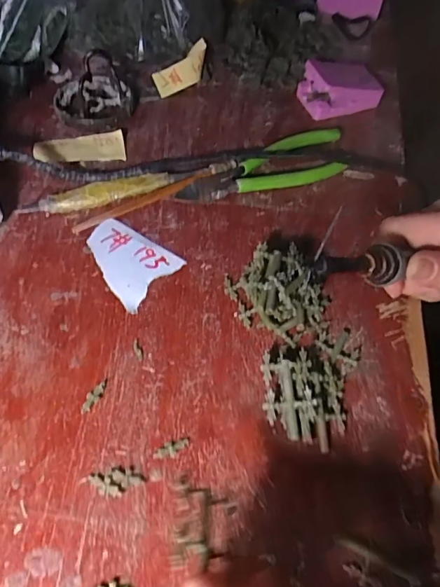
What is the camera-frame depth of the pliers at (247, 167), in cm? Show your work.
Opposite edges: (181, 200), (335, 161)
Actual span parallel to the image plane ≈ 13.0 cm
Apparent span = sqrt((335 - 181)^2 + (200 - 161)^2) = 159 px
Focal length ≈ 460 px
Distance from the camera = focal length * actual span / apparent span = 460 * 13.0 / 159 = 37.6 cm
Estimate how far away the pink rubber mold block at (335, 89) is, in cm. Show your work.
Opposite edges: (296, 89), (384, 90)
Actual span parallel to the image plane ≈ 8.1 cm
Apparent span = sqrt((384 - 296)^2 + (90 - 89)^2) = 88 px
Distance from the camera = focal length * actual span / apparent span = 460 * 8.1 / 88 = 42.3 cm
